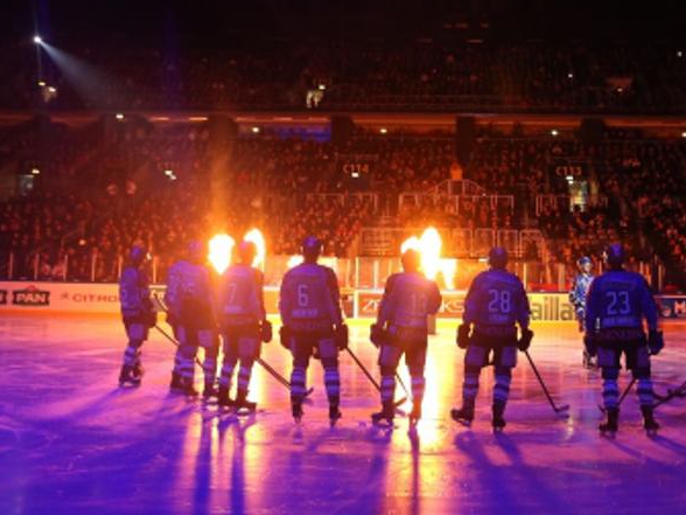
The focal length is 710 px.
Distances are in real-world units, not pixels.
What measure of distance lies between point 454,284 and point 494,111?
10.3m

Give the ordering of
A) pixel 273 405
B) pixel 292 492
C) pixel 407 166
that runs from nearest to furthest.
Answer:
pixel 292 492 < pixel 273 405 < pixel 407 166

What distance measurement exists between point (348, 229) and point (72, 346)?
12.5m

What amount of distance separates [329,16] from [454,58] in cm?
590

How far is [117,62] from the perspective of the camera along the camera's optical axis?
33211mm

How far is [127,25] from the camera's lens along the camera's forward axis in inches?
1320

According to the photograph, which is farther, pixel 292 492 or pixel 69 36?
pixel 69 36

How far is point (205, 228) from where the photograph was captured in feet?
93.1

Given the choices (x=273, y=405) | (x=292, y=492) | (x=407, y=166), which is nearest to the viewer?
(x=292, y=492)

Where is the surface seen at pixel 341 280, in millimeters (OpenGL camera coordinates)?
(32, -769, -23196)

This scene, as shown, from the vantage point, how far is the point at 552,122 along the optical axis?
29764 mm

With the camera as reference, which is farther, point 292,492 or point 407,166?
point 407,166

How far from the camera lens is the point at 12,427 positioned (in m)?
7.78

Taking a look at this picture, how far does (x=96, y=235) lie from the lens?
28.1 meters

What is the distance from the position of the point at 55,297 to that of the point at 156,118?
33.6 ft

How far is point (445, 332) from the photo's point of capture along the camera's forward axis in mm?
21297

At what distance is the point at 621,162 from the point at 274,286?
1607 centimetres

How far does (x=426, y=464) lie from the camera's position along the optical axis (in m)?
6.18

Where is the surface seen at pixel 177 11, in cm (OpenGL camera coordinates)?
(-721, 1100, -3277)

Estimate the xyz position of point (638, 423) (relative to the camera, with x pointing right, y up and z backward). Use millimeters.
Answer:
(3501, -1957, -7960)

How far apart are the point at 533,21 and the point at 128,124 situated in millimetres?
18579

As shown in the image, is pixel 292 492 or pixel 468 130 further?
pixel 468 130

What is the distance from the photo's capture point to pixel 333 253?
25742mm
